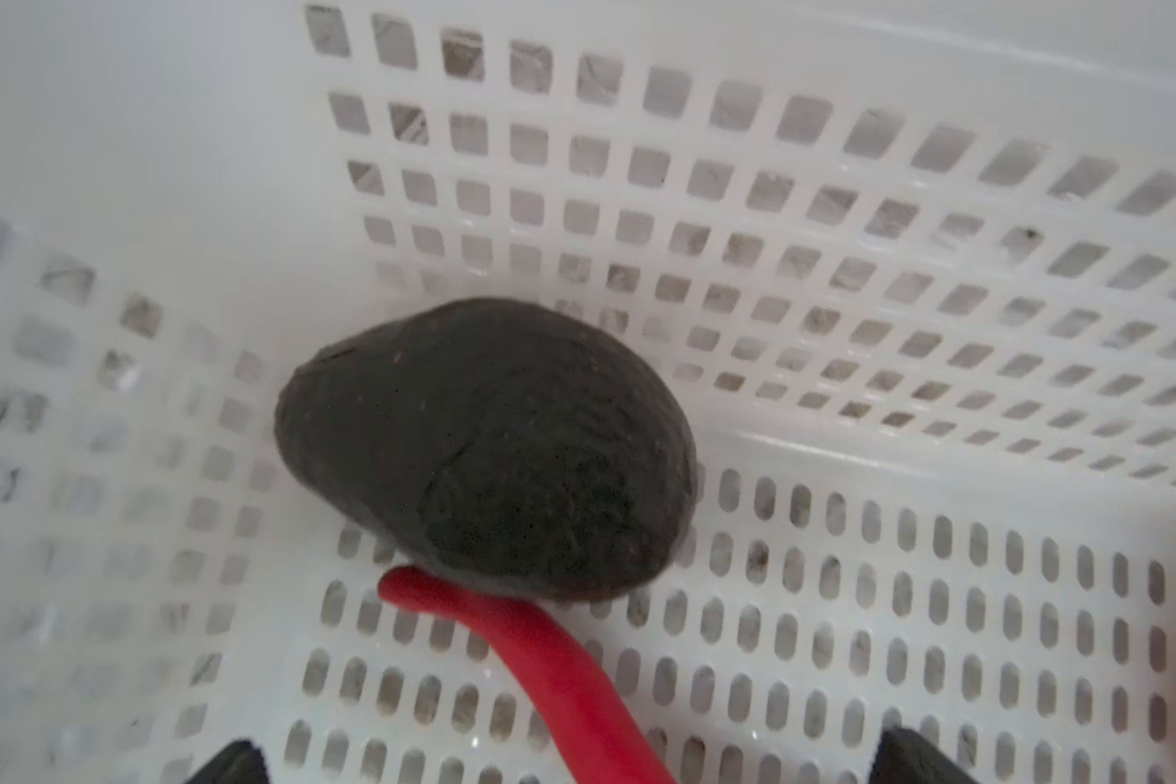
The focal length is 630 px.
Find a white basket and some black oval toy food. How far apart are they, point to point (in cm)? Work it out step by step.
White basket: pixel (1024, 241), depth ≈ 10.3 cm
Black oval toy food: pixel (481, 428), depth ≈ 11.7 cm
Offset in the image plane ≈ 9.6 cm
Depth offset = 11.7 - 10.3 = 1.4 cm
Distance = √(offset in the image plane² + depth offset²) = √(9.6² + 1.4²) = 9.7 cm
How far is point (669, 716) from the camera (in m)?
0.157
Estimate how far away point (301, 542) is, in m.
0.160
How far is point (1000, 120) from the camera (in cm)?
8.8
